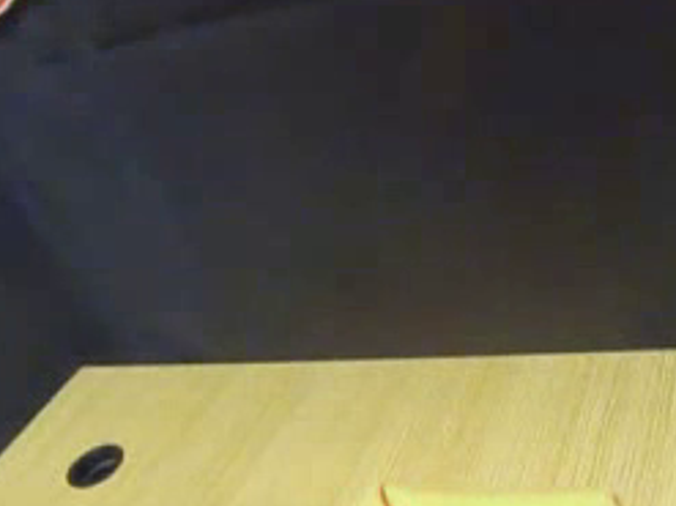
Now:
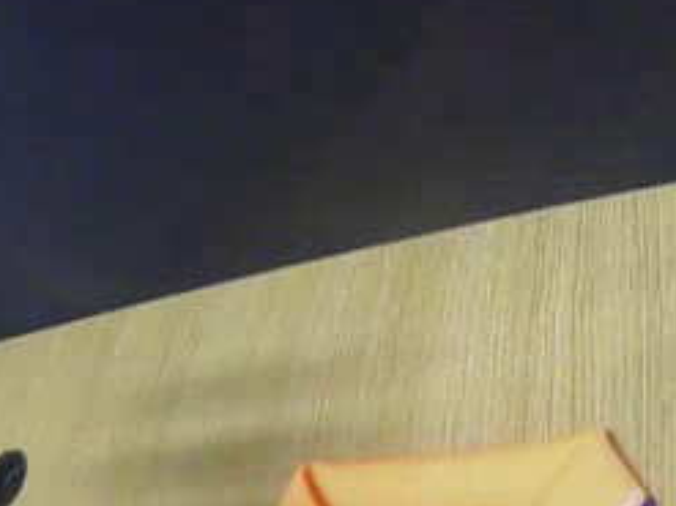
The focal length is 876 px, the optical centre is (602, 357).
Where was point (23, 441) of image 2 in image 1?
[123, 440]
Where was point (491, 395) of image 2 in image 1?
[530, 465]
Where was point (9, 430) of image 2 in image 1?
[111, 431]
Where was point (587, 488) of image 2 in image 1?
out of view
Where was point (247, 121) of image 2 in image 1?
[407, 236]
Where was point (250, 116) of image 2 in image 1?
[410, 232]
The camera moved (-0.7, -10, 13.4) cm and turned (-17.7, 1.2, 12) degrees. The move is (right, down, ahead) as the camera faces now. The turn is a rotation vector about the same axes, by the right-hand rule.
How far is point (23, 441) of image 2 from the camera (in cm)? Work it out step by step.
Match in image 1: (123, 440)
Lens distortion: too large to triangulate
Depth by eye ≈ 49.7 cm
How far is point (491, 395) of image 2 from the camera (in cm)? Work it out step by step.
Match in image 1: (530, 465)
Lens distortion: too large to triangulate
Depth by eye ≈ 40.4 cm
